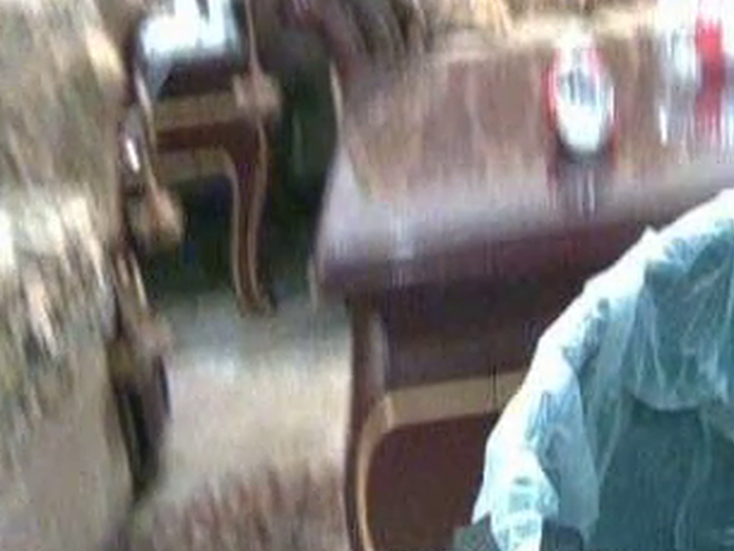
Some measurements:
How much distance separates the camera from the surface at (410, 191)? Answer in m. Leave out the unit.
0.630
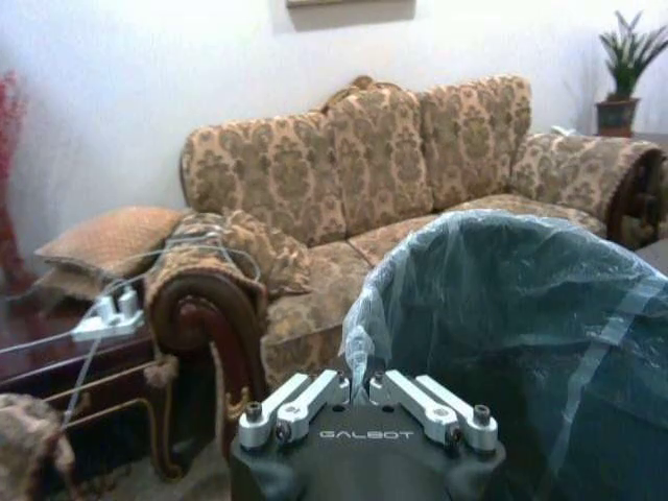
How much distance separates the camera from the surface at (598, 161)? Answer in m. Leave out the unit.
1.662
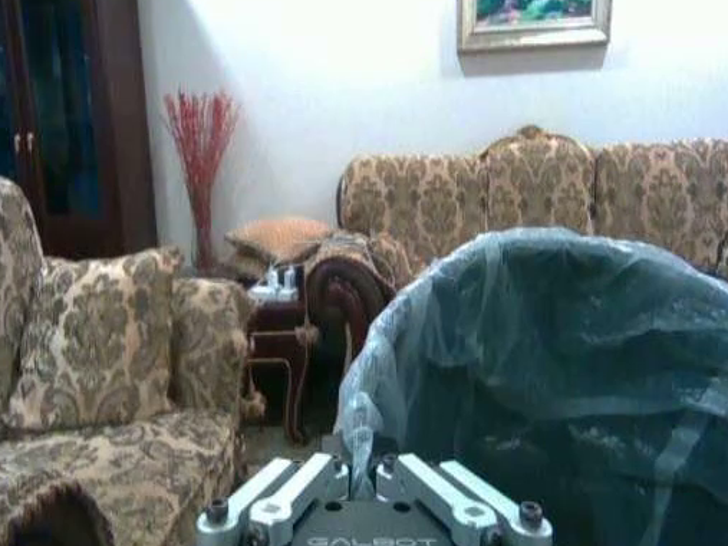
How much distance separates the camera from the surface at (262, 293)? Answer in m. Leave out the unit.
2.023
